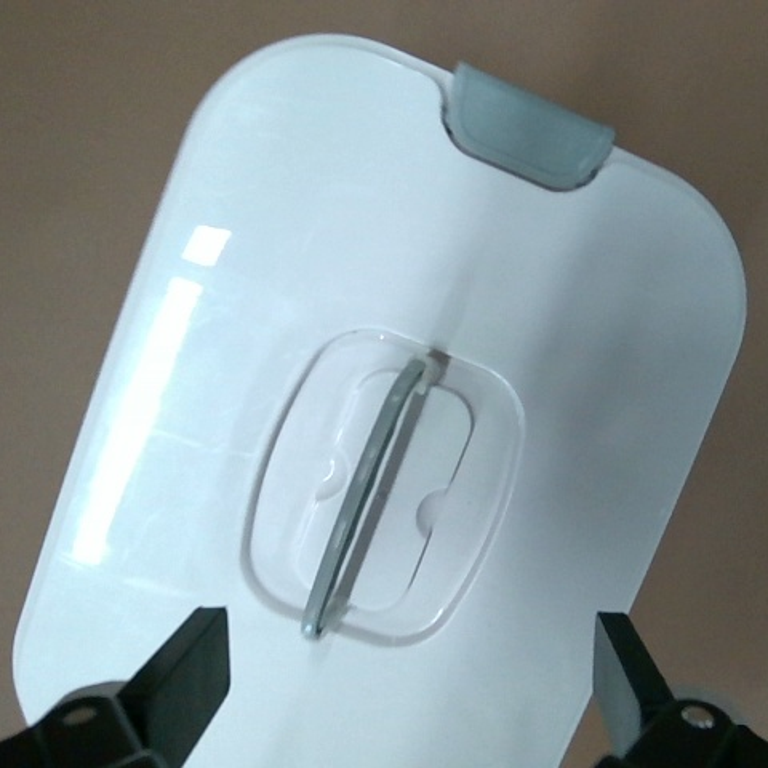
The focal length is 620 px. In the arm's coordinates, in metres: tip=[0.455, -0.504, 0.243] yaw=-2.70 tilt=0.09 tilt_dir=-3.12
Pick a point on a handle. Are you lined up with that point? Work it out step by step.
Handle: at (359, 495)
Going straight down, the gripper lands at: (408, 510)
Offset right in the picture ≈ -0.020 m
Offset up in the picture ≈ 0.008 m
Picture right, in the arm's axes = (cos(yaw), sin(yaw)) = (cos(-2.70), sin(-2.70)) = (-0.904, -0.427)
Picture up, in the arm's axes = (-sin(yaw), cos(yaw)) = (0.427, -0.904)
Move = offset right × picture right + offset up × picture up = -0.020 × (-0.904, -0.427) + 0.008 × (0.427, -0.904) = (0.021, 0.001) m
Target = tip + move = (0.455, -0.504) + (0.021, 0.001) = (0.476, -0.503) m
Length of the move = √(0.021² + 0.001²) = 0.021 m
Lined up (within 0.02 m)? 0.021 ≥ 0.02, so no
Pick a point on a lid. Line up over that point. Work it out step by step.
Lid: at (576, 351)
Going straight down, the gripper lands at: (408, 510)
Offset right in the picture ≈ 0.073 m
Offset up in the picture ≈ 0.065 m
Picture right, in the arm's axes = (cos(yaw), sin(yaw)) = (cos(-2.70), sin(-2.70)) = (-0.904, -0.427)
Picture up, in the arm's axes = (-sin(yaw), cos(yaw)) = (0.427, -0.904)
Move = offset right × picture right + offset up × picture up = 0.073 × (-0.904, -0.427) + 0.065 × (0.427, -0.904) = (-0.038, -0.090) m
Target = tip + move = (0.455, -0.504) + (-0.038, -0.090) = (0.417, -0.594) m
Length of the move = √((-0.038)² + (-0.090)²) = 0.098 m
Lined up before moving (within 0.02 m)? 0.098 ≥ 0.02, so no
